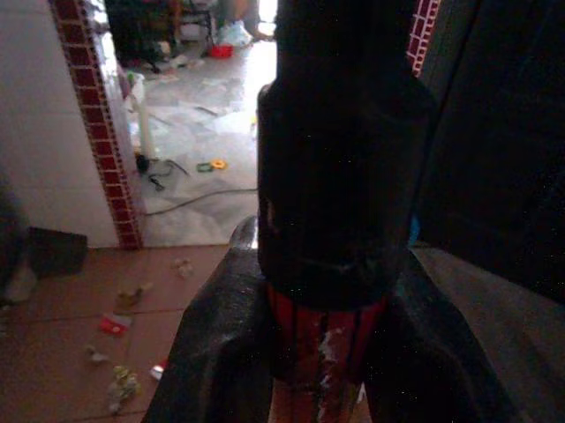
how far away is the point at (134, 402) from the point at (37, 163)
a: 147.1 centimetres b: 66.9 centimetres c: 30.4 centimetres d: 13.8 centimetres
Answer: b
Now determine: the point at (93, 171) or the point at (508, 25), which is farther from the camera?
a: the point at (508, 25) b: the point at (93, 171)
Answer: b
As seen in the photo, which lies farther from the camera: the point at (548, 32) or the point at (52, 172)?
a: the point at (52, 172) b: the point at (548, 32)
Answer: a
